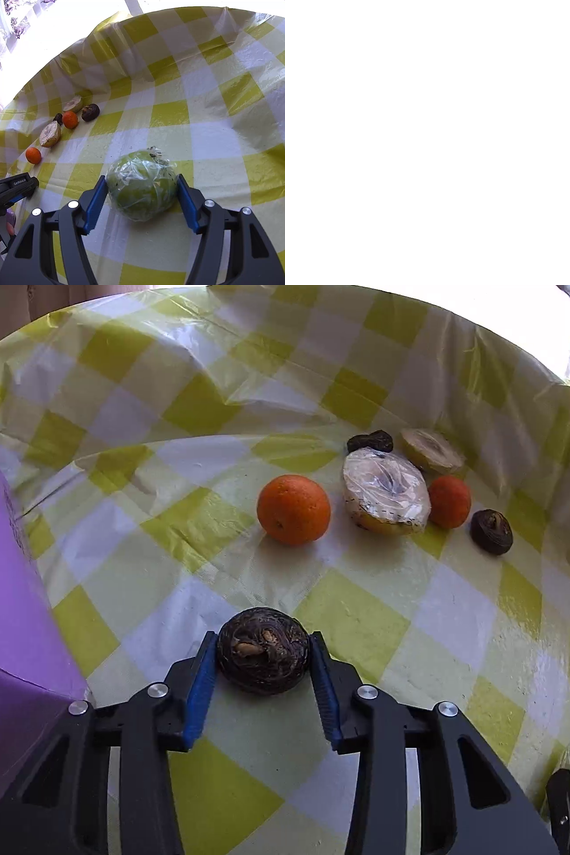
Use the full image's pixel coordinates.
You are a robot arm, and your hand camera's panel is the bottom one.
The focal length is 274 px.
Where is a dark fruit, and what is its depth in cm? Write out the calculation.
Location: (263, 657)
Endpoints: (216, 651), (308, 651)
Size in pixels = 308 - 216 = 92 px
True size ≈ 3.8 cm
Distance from the camera = focal length * true size / size in pixels = 274 * 3.8 / 92 = 11.3 cm
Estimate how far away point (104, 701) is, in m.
0.110
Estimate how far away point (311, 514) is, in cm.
13.8
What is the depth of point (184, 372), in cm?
19.3
